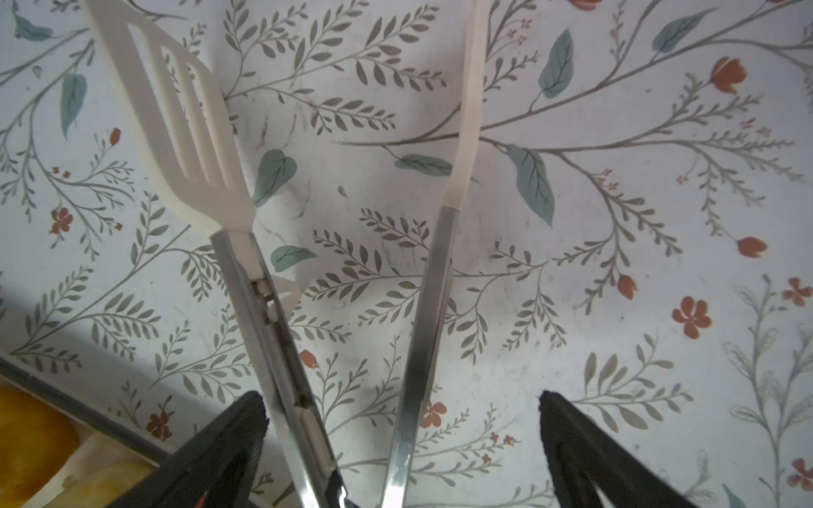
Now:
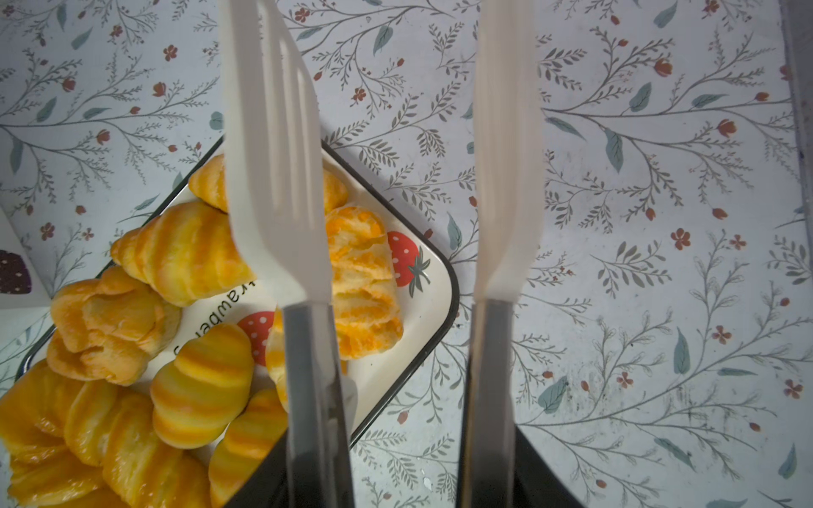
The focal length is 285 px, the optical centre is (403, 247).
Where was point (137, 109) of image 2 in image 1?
out of view
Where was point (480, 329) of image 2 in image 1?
moved
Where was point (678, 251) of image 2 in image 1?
[693, 342]
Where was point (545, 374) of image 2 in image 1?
out of view
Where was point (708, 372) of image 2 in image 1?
out of view
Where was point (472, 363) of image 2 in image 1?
moved
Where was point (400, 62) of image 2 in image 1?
[115, 137]
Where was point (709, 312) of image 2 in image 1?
[774, 440]
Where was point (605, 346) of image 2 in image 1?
out of view
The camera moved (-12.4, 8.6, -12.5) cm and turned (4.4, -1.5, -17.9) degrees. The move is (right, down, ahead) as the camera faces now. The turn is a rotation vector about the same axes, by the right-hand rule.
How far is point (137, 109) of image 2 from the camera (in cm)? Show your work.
Match in image 1: out of view, so can't triangulate
Depth by eye: about 29.8 cm
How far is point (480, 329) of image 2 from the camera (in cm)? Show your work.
Match in image 1: it moved, so can't triangulate
Depth by eye: about 6.2 cm
